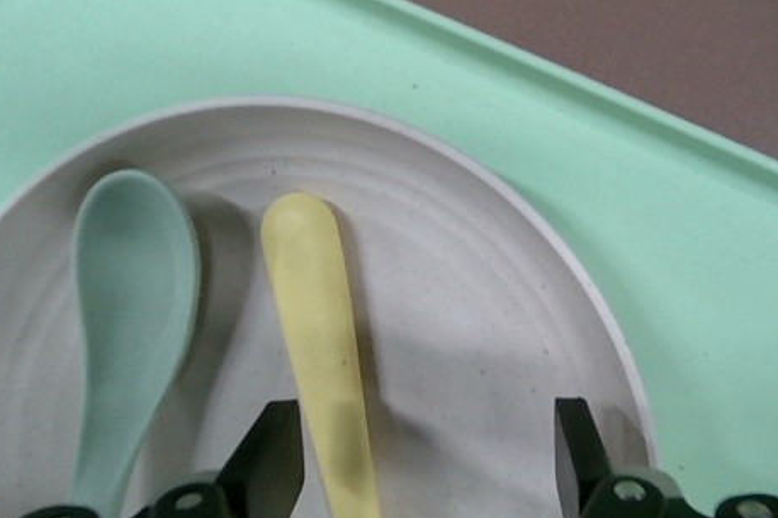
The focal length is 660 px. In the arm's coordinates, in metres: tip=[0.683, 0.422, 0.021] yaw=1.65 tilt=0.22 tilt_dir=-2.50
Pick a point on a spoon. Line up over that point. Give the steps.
Spoon: at (136, 248)
Going straight down, the gripper lands at: (437, 415)
Offset right in the image ~ -0.076 m
Offset up in the image ~ 0.045 m
Image right, in the arm's axes = (cos(yaw), sin(yaw)) = (cos(1.65), sin(1.65)) = (-0.079, 0.997)
Image up, in the arm's axes = (-sin(yaw), cos(yaw)) = (-0.997, -0.079)
Move = offset right * image right + offset up * image up = -0.076 * (-0.079, 0.997) + 0.045 * (-0.997, -0.079) = (-0.039, -0.079) m
Target = tip + move = (0.683, 0.422) + (-0.039, -0.079) = (0.644, 0.343) m
Length of the move = sqrt((-0.039)**2 + (-0.079)**2) = 0.088 m
Lined up before moving (within 0.02 m)? 0.088 >= 0.02, so no
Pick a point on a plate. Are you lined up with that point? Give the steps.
Plate: at (484, 323)
Going straight down, the gripper lands at: (437, 415)
Offset right in the image ~ 0.013 m
Offset up in the image ~ 0.024 m
Image right, in the arm's axes = (cos(yaw), sin(yaw)) = (cos(1.65), sin(1.65)) = (-0.079, 0.997)
Image up, in the arm's axes = (-sin(yaw), cos(yaw)) = (-0.997, -0.079)
Move = offset right * image right + offset up * image up = 0.013 * (-0.079, 0.997) + 0.024 * (-0.997, -0.079) = (-0.025, 0.011) m
Target = tip + move = (0.683, 0.422) + (-0.025, 0.011) = (0.658, 0.433) m
Length of the move = sqrt((-0.025)**2 + 0.011**2) = 0.027 m
Lined up (within 0.02 m)? 0.027 >= 0.02, so no
